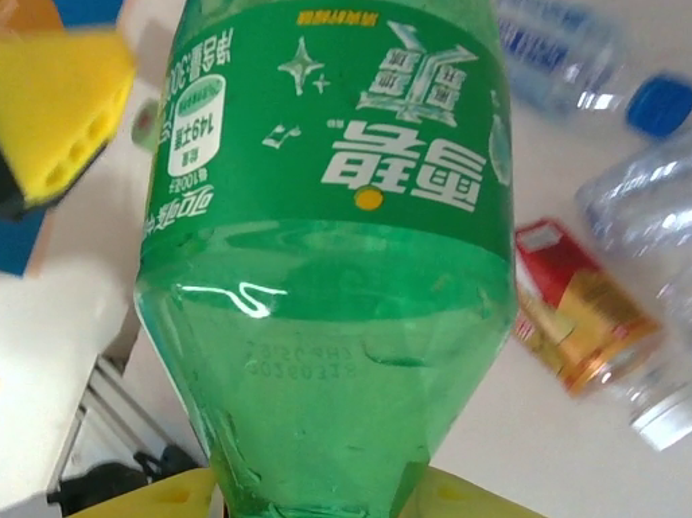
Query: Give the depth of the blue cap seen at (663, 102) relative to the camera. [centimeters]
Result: 28.1 centimeters
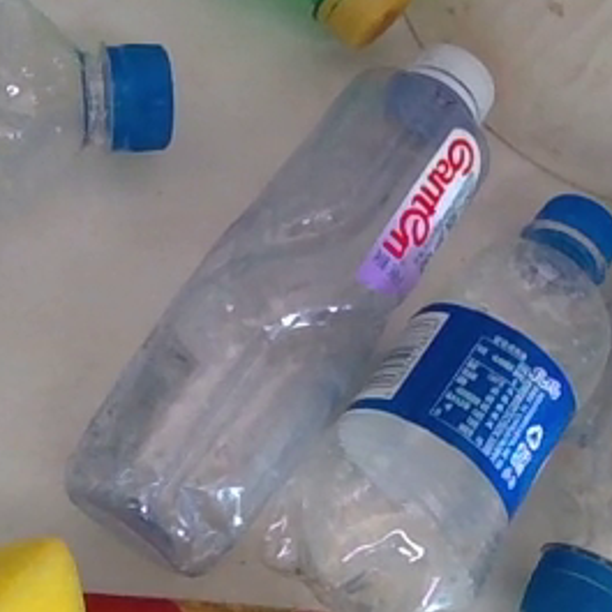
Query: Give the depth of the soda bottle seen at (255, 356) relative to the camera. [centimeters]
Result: 23.7 centimeters
